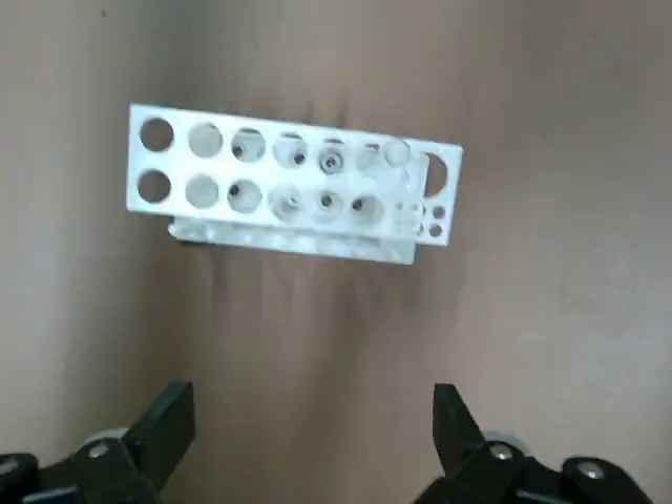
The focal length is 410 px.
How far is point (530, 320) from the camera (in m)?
0.398
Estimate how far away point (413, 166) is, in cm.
27.5
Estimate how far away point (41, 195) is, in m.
0.364
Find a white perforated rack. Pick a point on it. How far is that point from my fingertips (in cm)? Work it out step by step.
Where the fingertips would meet: at (316, 389), depth ≈ 15.6 cm
White perforated rack: at (238, 181), depth ≈ 27.4 cm
Ahead = object depth - fingertip depth = 27.4 - 15.6 = 11.8 cm
Right of the fingertips ≈ -5.8 cm
Down from the fingertips ≈ -10.2 cm
Straight-line distance = sqrt(ahead^2 + right^2 + down^2) = sqrt(11.8^2 + (-5.8)^2 + (-10.2)^2) = 16.6 cm
